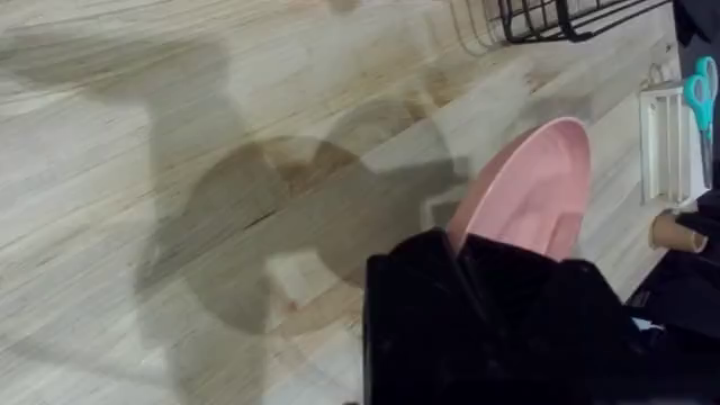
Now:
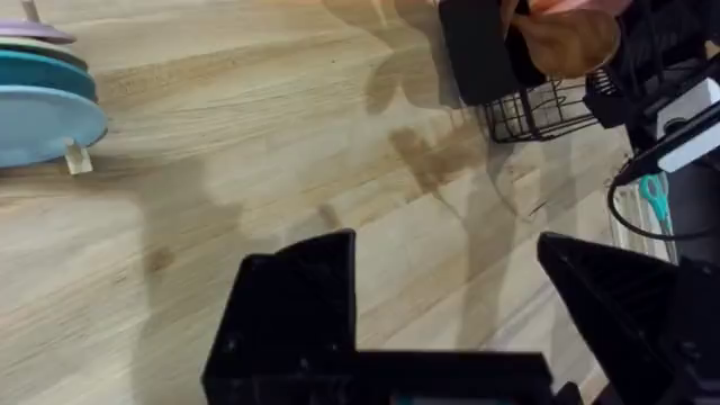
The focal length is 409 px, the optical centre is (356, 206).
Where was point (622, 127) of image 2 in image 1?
[667, 9]
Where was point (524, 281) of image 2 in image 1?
hidden
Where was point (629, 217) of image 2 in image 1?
[664, 127]
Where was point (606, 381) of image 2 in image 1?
hidden
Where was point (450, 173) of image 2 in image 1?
[450, 90]
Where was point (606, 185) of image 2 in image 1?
[643, 87]
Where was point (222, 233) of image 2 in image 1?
[135, 203]
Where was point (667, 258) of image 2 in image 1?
[701, 173]
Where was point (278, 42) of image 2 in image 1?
out of view
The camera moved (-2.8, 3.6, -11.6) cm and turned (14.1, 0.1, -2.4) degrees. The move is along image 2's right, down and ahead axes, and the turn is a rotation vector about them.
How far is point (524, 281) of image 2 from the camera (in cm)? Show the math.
Same point in image 1: hidden, so can't triangulate
Depth by eye ≈ 62.8 cm
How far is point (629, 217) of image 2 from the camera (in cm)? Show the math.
Same point in image 1: (664, 127)
Lens distortion: small
Corrected for the turn = (664, 127) rotated by (-14.1, -0.1, 2.4) degrees = (660, 241)
Parallax in x = 660 − 629 = 31 px
Pixels from centre = 660 − 356 = 304 px
Depth = (focal length × move right − pixels from centre × move ahead) ÷ parallax = (409 × (-2.8) − 304 × (-11.6)) ÷ 31 = (-1145.2 − (-3526.4)) ÷ 31 = 2381.2 ÷ 31 = 76.8 cm
